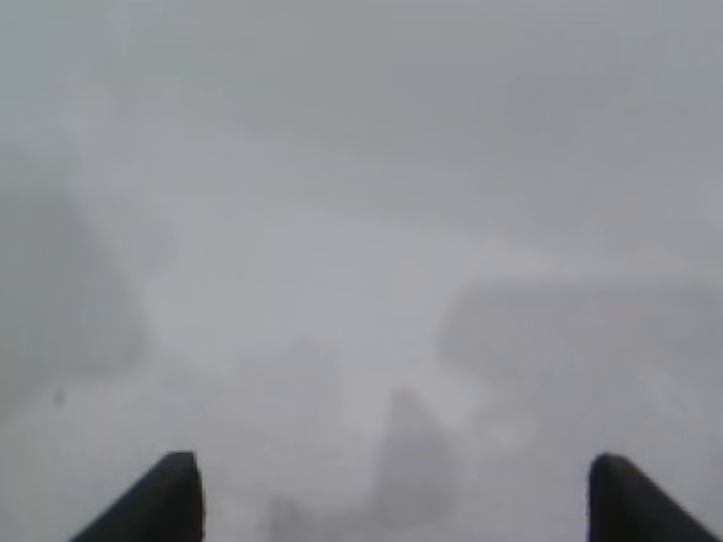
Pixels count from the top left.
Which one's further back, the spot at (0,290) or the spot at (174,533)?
spot at (0,290)
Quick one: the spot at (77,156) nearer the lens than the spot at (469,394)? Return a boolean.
False
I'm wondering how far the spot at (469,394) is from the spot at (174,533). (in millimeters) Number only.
145
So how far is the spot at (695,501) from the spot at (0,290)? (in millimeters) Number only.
208
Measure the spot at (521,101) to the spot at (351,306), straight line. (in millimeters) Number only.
75
